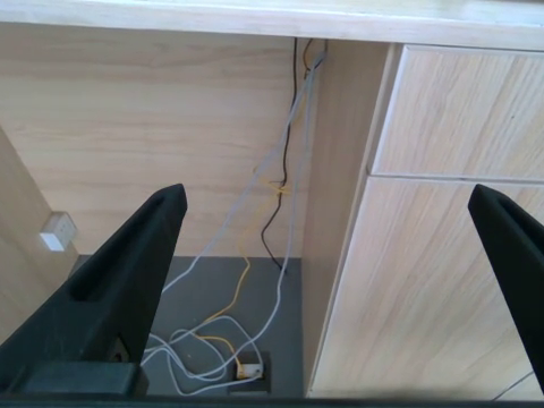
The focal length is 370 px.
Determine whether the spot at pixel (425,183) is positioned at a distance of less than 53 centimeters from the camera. Yes.
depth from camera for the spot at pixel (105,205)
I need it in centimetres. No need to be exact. About 115 centimeters.
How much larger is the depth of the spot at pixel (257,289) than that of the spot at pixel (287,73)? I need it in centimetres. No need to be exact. About 38 centimeters.
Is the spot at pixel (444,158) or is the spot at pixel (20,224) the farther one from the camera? The spot at pixel (20,224).
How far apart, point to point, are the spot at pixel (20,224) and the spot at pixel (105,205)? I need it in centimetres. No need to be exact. About 20 centimeters.
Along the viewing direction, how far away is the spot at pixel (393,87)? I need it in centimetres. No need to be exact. About 28 centimeters.
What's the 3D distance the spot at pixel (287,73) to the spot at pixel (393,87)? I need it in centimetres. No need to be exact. About 58 centimeters.
